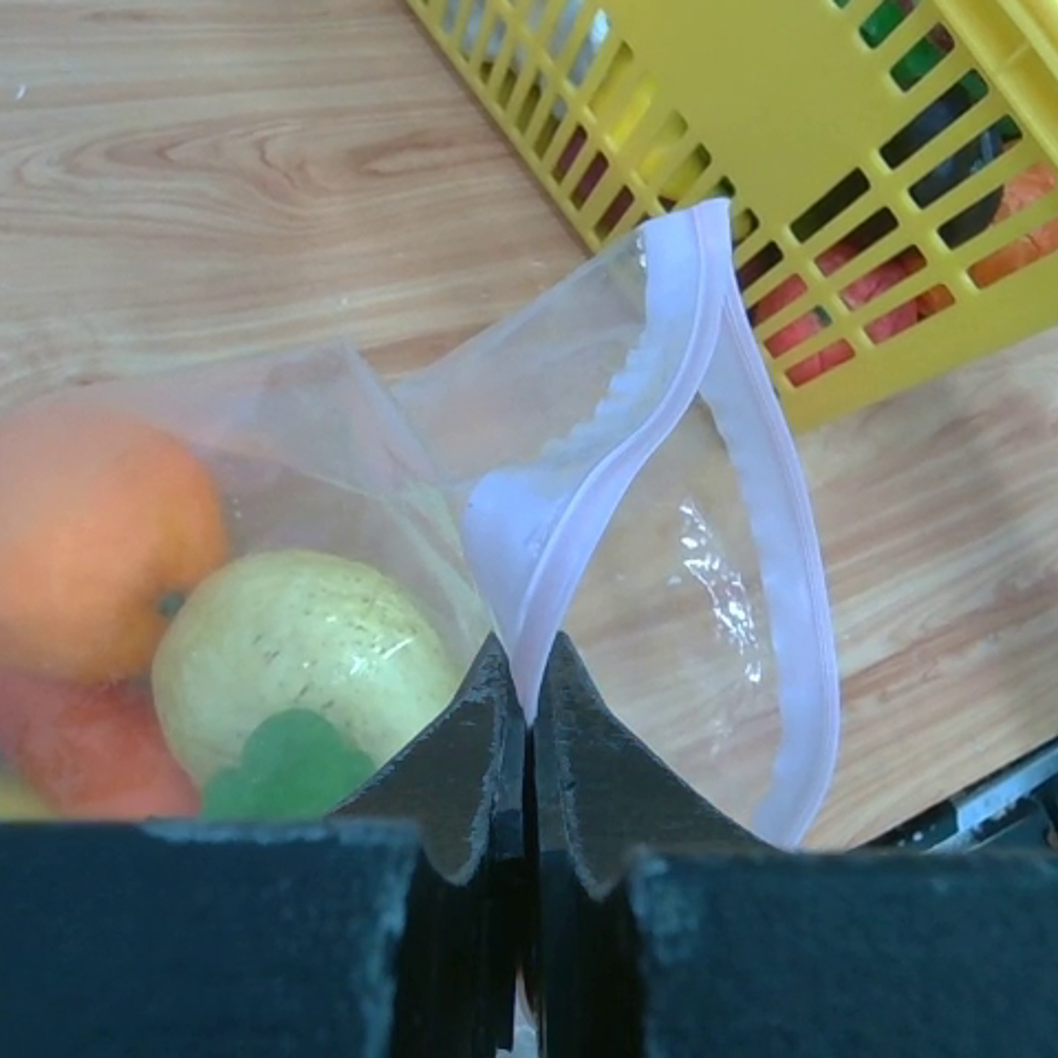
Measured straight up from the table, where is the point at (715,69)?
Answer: approx. 13.8 centimetres
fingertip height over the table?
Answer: approx. 22.2 centimetres
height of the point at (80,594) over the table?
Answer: approx. 9.5 centimetres
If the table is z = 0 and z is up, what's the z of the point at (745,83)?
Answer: approx. 14.5 centimetres
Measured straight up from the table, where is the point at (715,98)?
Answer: approx. 13.1 centimetres
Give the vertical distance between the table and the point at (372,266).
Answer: approx. 0.0 centimetres
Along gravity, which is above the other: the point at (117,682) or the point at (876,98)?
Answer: the point at (876,98)
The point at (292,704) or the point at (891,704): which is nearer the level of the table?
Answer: the point at (891,704)
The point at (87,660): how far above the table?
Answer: approx. 9.0 centimetres
